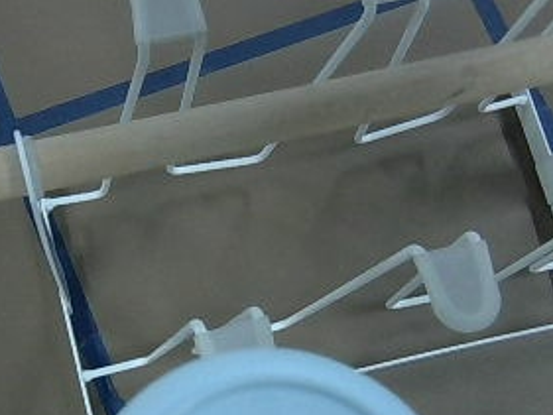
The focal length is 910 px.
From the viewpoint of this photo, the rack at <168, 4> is 10.6 inches away.
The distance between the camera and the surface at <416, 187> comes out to 16.9 inches.
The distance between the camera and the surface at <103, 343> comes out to 15.3 inches.
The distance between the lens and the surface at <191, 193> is 16.3 inches.
